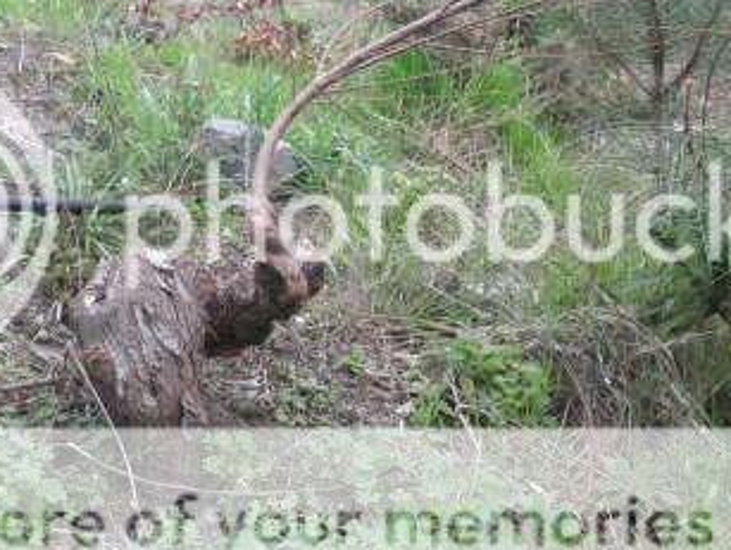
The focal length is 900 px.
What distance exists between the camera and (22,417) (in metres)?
1.71

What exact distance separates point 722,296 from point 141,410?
1229 millimetres

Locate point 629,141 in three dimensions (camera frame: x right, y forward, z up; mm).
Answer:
(556, 1916, 282)

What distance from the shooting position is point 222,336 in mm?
1752

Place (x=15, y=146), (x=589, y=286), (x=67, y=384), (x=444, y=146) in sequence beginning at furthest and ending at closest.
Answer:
(x=444, y=146) > (x=15, y=146) > (x=589, y=286) > (x=67, y=384)

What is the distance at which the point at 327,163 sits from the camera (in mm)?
2826

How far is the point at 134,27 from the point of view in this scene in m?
3.72

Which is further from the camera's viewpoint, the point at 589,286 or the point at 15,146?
the point at 15,146

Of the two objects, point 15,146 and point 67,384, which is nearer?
point 67,384

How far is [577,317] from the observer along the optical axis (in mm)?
2128

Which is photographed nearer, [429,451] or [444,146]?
[429,451]

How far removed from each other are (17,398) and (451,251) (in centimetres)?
122

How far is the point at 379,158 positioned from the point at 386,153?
0.09 metres

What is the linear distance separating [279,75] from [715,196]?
2064mm

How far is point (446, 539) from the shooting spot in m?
1.62

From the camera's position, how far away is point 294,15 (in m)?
4.17

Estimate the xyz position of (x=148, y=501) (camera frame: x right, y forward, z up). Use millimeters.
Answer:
(-385, 1582, -401)

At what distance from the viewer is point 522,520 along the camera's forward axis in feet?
5.66

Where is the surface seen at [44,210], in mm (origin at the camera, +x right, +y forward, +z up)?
(-796, 2190, 159)

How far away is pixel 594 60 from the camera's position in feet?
6.78

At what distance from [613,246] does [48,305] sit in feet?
4.40

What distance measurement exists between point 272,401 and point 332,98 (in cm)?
149

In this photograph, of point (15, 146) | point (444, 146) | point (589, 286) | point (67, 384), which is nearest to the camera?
point (67, 384)
